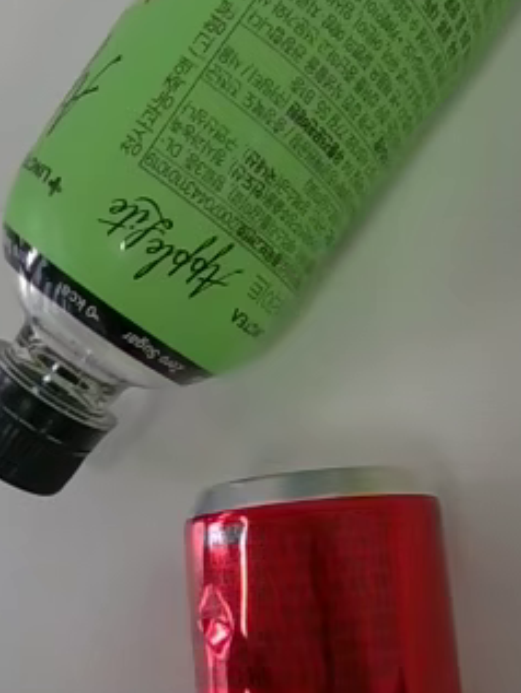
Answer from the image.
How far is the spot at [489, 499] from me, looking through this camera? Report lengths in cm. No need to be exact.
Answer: 19 centimetres
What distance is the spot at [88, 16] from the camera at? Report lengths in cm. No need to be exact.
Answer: 26 centimetres
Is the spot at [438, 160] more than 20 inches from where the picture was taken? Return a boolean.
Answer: false
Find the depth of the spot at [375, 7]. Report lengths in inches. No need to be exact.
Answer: 7 inches
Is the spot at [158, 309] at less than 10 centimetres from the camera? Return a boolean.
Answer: false
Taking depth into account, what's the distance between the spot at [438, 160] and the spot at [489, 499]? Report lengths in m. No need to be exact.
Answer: 0.08 metres
